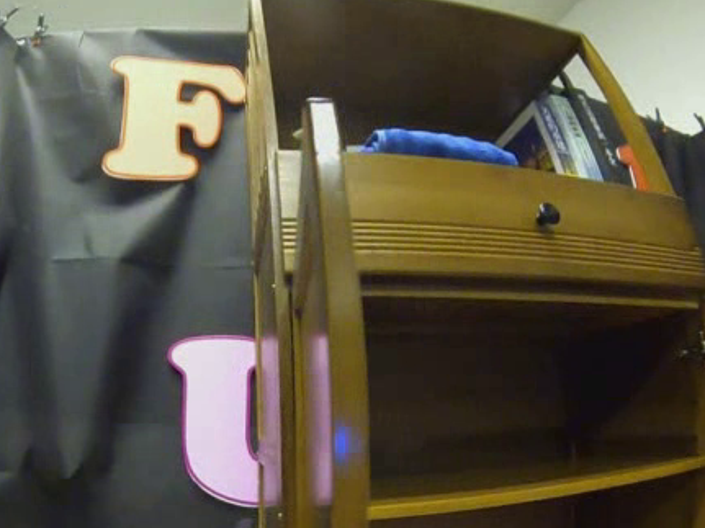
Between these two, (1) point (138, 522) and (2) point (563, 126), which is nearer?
(1) point (138, 522)

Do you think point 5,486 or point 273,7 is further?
point 273,7

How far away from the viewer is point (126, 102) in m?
0.843

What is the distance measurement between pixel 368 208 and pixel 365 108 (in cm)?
54.4

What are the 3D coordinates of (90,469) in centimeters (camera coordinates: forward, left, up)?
(61.8, 36.6, -32.8)

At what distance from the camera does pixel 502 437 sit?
76.7cm

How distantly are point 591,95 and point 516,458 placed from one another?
0.736 meters

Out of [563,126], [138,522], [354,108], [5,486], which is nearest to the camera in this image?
[5,486]

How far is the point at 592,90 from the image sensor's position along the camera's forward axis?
0.871 metres

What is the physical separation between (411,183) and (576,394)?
55.5cm

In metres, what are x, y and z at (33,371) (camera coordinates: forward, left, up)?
(0.591, 0.424, -0.153)

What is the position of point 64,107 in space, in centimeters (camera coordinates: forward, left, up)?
(80.5, 48.2, 34.9)

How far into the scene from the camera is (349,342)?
173 millimetres

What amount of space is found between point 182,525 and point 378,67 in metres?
0.899

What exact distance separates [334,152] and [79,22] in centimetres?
106.4

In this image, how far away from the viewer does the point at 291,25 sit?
743 mm

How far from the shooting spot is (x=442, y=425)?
75.5 centimetres

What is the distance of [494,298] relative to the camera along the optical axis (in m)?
0.485

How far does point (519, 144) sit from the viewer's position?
0.858 m

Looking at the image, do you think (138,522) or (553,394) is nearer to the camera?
(138,522)

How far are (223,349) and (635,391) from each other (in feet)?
2.071

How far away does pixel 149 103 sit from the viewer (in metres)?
0.857

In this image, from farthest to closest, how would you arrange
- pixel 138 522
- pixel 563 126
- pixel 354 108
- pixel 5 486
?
pixel 354 108
pixel 563 126
pixel 138 522
pixel 5 486
